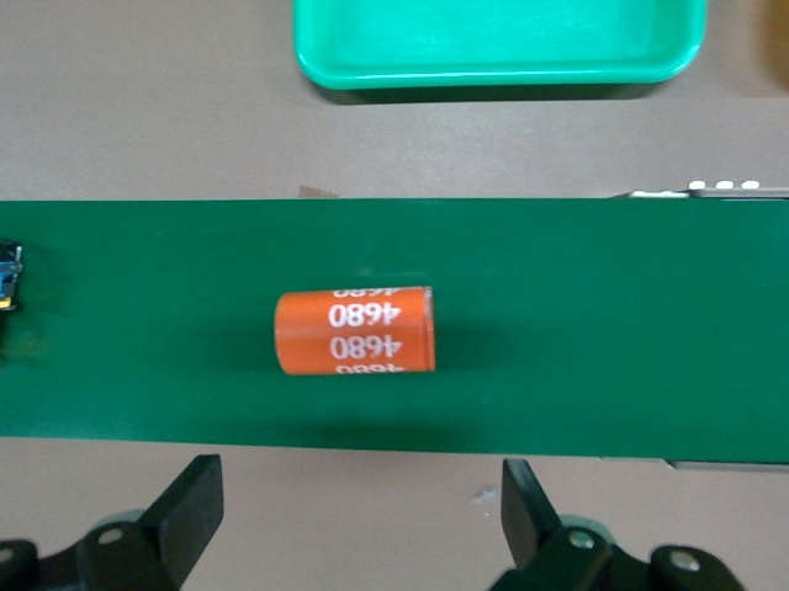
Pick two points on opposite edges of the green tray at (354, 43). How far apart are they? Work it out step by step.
Physical span ≈ 25.1 cm
Edges: (295, 44), (699, 44)
Span in the image = 699 - 295 = 404 px
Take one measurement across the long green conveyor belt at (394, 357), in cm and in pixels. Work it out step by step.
Physical span ≈ 14.5 cm
Edges: (394, 201), (394, 448)
Span in the image = 448 - 201 = 247 px
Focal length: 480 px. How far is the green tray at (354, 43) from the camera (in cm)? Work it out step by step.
Distance from the camera = focal length * physical span / span in the image = 480 * 25.1 / 404 = 29.8 cm
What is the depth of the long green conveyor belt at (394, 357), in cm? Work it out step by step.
Distance from the camera = focal length * physical span / span in the image = 480 * 14.5 / 247 = 28.2 cm
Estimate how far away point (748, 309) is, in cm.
26.2
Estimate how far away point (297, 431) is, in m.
0.29
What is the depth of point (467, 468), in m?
0.36
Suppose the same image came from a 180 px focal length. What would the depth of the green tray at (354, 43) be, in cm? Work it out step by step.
Distance from the camera = focal length * physical span / span in the image = 180 * 25.1 / 404 = 11.2 cm
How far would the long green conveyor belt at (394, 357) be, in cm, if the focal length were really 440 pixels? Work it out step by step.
Distance from the camera = focal length * physical span / span in the image = 440 * 14.5 / 247 = 25.8 cm
